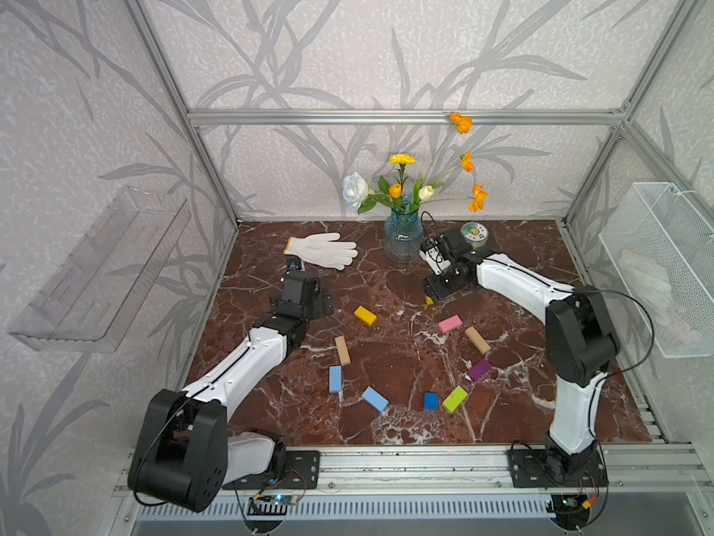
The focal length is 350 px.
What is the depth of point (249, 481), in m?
0.735
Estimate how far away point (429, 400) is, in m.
0.849
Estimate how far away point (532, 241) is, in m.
1.179
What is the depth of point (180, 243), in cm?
97.3
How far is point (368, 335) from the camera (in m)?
0.959
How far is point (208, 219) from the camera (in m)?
1.118
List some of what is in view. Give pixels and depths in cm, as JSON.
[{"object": "yellow rectangular block", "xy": [366, 317], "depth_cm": 98.8}, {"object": "lime green block", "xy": [457, 396], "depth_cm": 84.7}, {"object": "blue glass vase", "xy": [404, 233], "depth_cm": 103.3}, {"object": "dark blue cube block", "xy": [431, 400], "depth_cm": 84.9}, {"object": "purple block", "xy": [478, 371], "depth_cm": 89.4}, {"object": "white knit glove", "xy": [327, 250], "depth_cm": 114.6}]
